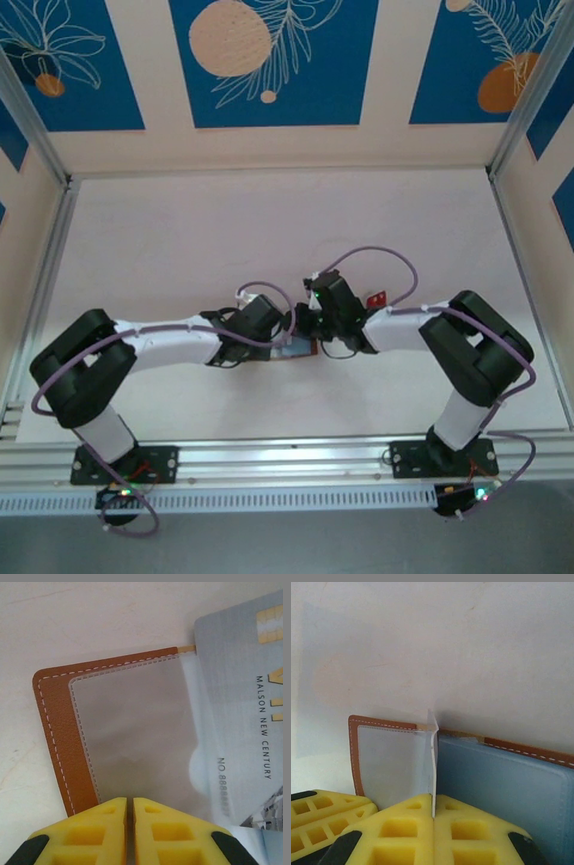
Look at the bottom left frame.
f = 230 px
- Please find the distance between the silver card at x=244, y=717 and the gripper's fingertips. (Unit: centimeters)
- 5.7 centimeters
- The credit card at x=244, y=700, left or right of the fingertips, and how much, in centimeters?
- right: 4.3 centimeters
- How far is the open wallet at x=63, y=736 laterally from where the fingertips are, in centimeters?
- left: 2.6 centimeters
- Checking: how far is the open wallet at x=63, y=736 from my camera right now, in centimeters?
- 9.0 centimeters
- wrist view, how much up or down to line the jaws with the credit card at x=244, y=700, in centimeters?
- up: 4.2 centimeters
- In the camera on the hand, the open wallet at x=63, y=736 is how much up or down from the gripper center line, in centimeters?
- up: 2.9 centimeters
